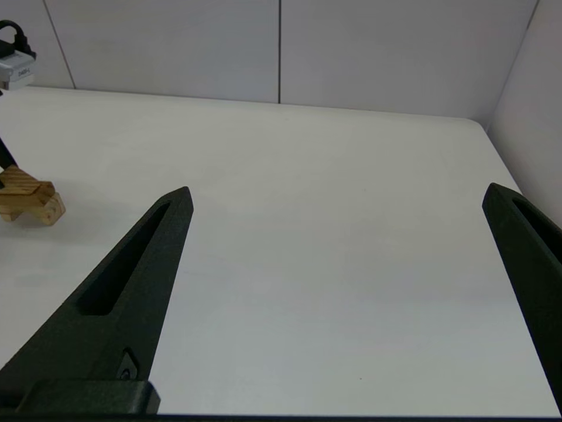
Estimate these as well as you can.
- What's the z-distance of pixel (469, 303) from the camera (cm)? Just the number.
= 34.9
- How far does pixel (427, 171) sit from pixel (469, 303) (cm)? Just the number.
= 22.4
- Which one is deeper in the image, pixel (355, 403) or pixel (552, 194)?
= pixel (552, 194)
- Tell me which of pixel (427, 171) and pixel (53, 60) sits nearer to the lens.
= pixel (427, 171)
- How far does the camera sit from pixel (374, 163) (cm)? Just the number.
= 53.5
